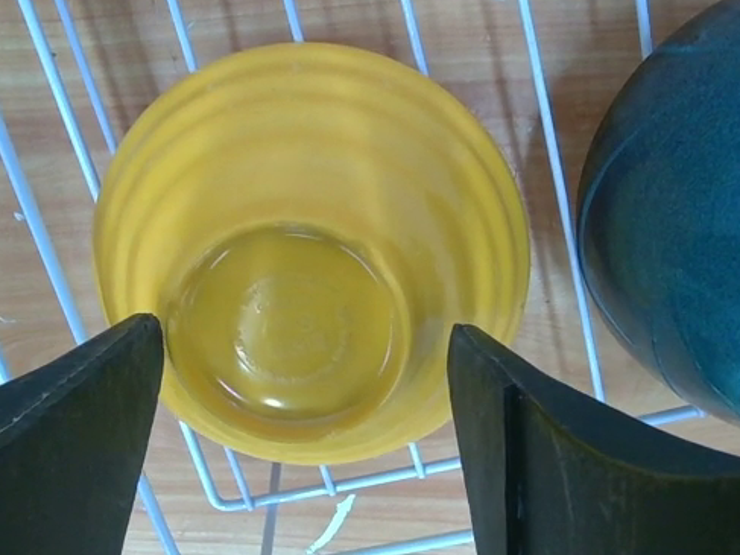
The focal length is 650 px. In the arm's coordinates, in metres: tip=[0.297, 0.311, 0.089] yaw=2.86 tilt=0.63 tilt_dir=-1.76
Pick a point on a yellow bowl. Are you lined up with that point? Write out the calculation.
Yellow bowl: pixel (309, 227)
Going straight down, the gripper lands at: (301, 332)
Error right in the picture ≈ 0.003 m
Error up in the picture ≈ 0.026 m
Picture right, in the arm's axes = (cos(yaw), sin(yaw)) = (cos(2.86), sin(2.86)) = (-0.961, 0.278)
Picture up, in the arm's axes = (-sin(yaw), cos(yaw)) = (-0.278, -0.961)
Move = error right × picture right + error up × picture up = 0.003 × (-0.961, 0.278) + 0.026 × (-0.278, -0.961) = (-0.010, -0.024) m
Target = tip + move = (0.297, 0.311) + (-0.010, -0.024) = (0.287, 0.287) m
Length of the move = √((-0.010)² + (-0.024)²) = 0.026 m
Lined up (within 0.02 m)? 0.026 ≥ 0.02, so no
